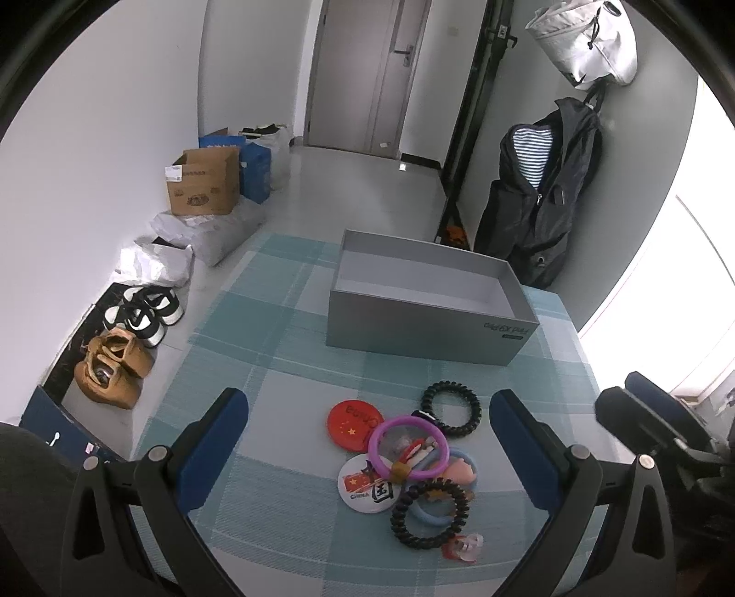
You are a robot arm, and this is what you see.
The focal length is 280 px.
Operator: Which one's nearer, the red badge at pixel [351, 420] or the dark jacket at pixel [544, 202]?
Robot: red badge
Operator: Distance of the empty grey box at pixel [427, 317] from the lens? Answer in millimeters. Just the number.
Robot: 214
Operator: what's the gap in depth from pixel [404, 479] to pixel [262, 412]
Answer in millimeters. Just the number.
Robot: 35
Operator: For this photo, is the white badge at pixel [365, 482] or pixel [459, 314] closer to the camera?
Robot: white badge at pixel [365, 482]
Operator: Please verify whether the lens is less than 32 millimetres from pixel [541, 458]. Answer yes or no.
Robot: no
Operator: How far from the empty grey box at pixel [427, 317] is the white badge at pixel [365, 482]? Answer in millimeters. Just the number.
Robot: 128
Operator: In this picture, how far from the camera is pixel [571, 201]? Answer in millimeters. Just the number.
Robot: 394
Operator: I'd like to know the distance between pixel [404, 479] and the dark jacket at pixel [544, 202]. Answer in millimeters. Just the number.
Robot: 517
